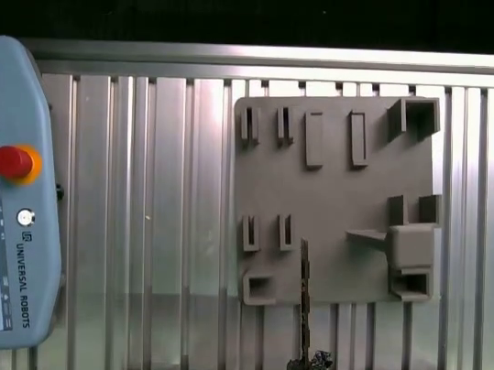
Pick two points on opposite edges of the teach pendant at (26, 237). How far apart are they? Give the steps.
Real span ≈ 28.1 cm
Edges: (26, 48), (26, 347)
Apparent span = 347 − 48 = 299 px
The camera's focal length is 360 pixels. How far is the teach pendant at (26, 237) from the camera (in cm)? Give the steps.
Depth = focal length × real span / apparent span = 360 × 28.1 / 299 = 33.8 cm
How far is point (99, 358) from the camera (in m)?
0.38
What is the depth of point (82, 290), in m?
0.38
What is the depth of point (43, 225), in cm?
33.4
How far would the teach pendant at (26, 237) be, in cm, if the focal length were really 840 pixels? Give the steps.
Depth = focal length × real span / apparent span = 840 × 28.1 / 299 = 78.9 cm
